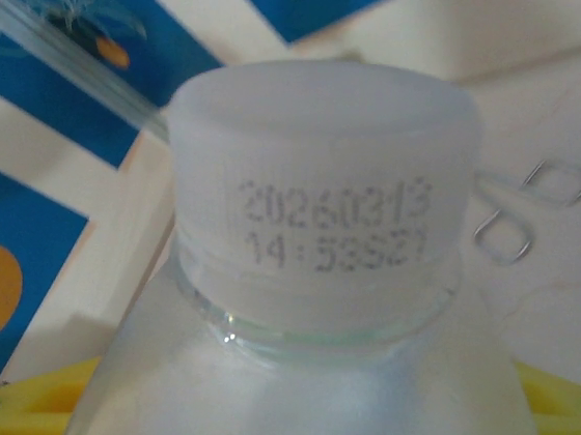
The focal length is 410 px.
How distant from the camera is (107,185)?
0.777m

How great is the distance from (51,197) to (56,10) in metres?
0.307

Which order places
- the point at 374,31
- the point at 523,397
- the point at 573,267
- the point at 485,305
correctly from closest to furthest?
the point at 523,397 → the point at 573,267 → the point at 485,305 → the point at 374,31

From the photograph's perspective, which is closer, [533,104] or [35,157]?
[533,104]

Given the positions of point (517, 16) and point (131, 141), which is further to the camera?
point (131, 141)

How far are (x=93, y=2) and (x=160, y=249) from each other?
1.473ft

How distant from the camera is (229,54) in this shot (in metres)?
0.609

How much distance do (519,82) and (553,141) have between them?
0.096 metres

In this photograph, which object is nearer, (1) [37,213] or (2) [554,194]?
(2) [554,194]

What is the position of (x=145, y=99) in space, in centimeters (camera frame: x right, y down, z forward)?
(-28.7, -23.4, 80.4)

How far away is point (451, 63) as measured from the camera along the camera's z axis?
49.0cm

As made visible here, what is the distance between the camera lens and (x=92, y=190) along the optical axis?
0.756 metres

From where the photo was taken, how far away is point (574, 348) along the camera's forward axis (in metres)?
0.286

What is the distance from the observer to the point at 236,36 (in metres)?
0.572

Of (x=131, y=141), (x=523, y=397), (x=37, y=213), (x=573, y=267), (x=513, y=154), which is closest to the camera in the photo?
(x=523, y=397)

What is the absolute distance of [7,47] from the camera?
66.6 centimetres

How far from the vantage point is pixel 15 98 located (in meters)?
0.672

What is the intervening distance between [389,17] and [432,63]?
8.2cm

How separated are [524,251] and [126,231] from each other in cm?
69.1

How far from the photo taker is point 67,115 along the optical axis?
730mm

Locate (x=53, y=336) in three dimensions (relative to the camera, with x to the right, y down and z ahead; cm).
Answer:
(-41.0, 20.5, 70.1)

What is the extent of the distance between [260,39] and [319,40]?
0.087 m

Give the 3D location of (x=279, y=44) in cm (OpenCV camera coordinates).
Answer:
(-1.5, -23.9, 55.7)
